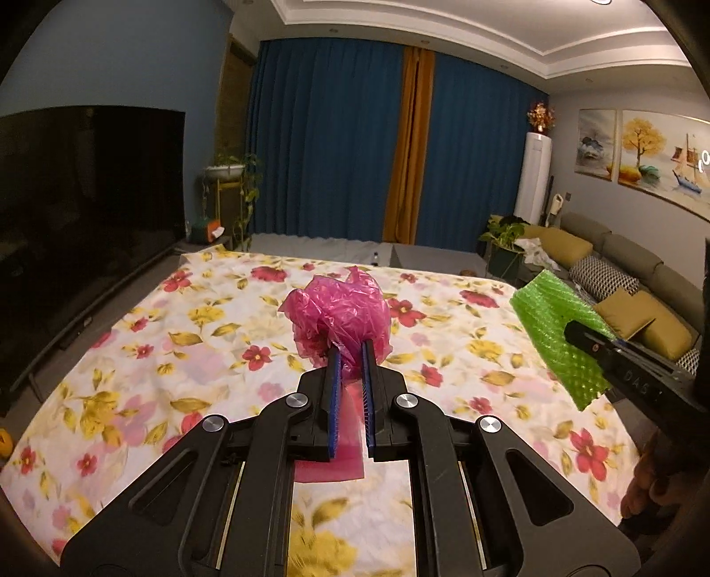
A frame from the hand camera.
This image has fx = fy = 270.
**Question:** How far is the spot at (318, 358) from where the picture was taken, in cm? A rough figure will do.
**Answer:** I'd estimate 12 cm.

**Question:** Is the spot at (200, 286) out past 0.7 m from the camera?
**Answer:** No.

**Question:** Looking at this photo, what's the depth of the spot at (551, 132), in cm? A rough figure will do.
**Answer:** Close to 237 cm.

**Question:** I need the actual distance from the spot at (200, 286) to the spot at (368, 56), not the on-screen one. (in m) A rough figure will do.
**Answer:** It comes to 3.17 m.

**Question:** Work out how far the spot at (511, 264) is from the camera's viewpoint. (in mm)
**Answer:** About 1122 mm.

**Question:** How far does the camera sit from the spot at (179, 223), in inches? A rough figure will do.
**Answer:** 56 in from the camera.

